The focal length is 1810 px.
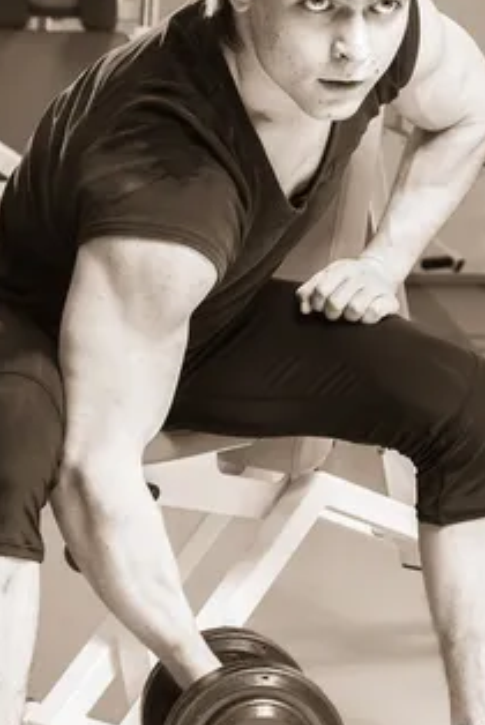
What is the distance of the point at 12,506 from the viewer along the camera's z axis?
1.70 m

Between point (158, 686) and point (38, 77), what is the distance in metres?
3.67

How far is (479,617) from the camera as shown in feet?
6.55

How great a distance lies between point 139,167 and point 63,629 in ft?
4.49

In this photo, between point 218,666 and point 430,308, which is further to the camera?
point 430,308

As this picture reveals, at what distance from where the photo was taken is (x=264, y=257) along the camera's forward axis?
1895 mm

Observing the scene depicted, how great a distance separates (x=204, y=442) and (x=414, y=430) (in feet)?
1.11

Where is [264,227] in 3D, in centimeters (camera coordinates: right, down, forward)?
(2, -14, 183)

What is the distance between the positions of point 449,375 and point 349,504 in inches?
17.5

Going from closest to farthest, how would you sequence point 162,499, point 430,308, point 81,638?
point 162,499 < point 81,638 < point 430,308

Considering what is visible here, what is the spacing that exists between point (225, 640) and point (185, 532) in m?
1.72

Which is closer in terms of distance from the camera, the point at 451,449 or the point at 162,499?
the point at 451,449

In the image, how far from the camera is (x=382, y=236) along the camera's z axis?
216 centimetres

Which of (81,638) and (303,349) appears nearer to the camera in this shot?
(303,349)

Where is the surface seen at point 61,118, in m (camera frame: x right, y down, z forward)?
(-0.19, -0.25, 1.87)

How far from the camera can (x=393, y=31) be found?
1729 millimetres

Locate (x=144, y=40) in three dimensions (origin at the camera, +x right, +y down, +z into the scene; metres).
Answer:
(-0.10, -0.33, 1.87)

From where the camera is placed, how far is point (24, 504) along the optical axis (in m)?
1.70

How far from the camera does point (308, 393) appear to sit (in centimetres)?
201

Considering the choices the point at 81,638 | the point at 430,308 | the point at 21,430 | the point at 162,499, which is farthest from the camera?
the point at 430,308

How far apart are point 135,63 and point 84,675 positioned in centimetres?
84

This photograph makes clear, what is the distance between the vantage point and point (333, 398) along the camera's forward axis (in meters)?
2.00

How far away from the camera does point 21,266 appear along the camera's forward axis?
1.92 meters
